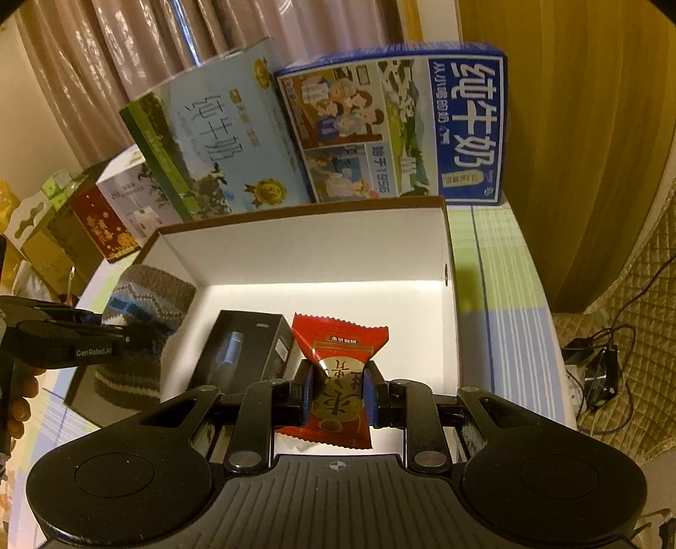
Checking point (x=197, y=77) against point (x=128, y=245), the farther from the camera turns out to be point (x=128, y=245).
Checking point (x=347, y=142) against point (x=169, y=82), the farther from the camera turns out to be point (x=347, y=142).
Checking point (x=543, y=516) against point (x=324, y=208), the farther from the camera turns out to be point (x=324, y=208).
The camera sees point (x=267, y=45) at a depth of 31 cm.
